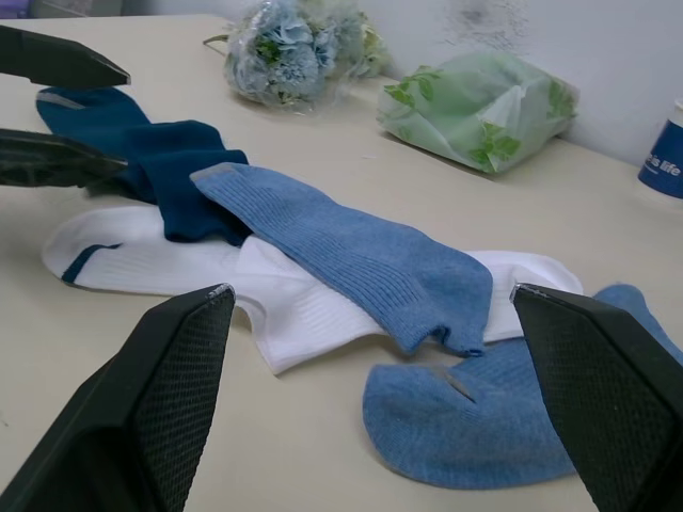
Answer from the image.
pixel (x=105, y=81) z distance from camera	9.6 inches
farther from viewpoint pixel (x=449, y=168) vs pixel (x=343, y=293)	pixel (x=449, y=168)
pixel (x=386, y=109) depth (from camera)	17.6 inches
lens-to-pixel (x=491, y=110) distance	15.8 inches
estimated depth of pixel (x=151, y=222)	10.3 inches
